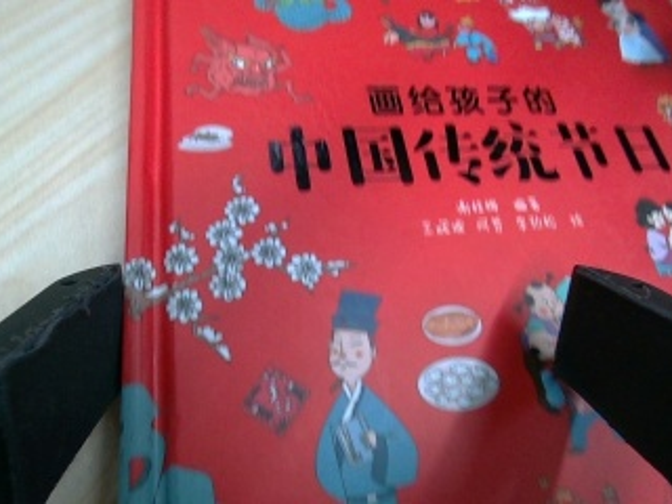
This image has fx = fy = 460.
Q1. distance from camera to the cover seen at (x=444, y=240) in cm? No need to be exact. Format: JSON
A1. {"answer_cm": 10}

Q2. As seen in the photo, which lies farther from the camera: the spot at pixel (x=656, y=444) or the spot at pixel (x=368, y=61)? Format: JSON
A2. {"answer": "spot at pixel (x=368, y=61)"}

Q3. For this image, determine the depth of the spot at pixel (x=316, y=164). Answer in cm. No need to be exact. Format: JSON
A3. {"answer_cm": 10}

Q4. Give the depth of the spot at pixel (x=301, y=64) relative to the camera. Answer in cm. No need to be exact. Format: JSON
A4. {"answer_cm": 11}

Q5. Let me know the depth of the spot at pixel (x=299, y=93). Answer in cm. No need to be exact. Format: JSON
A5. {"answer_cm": 11}

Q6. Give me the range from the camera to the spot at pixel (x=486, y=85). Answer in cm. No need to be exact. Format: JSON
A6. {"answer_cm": 12}

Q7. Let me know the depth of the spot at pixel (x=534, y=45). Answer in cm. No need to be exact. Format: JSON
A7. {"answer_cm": 13}

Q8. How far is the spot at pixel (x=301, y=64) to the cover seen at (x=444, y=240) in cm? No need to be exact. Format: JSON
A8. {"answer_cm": 6}

